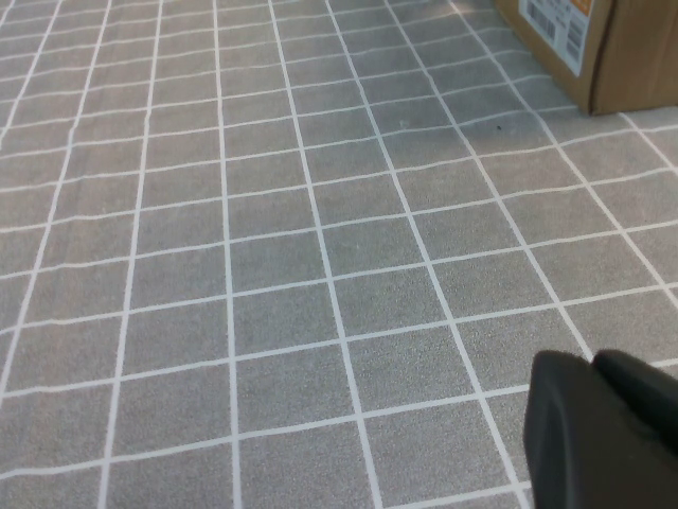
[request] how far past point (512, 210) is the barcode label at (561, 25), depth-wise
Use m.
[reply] 0.063
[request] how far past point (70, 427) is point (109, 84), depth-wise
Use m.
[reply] 0.216
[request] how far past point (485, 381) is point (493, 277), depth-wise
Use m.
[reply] 0.042
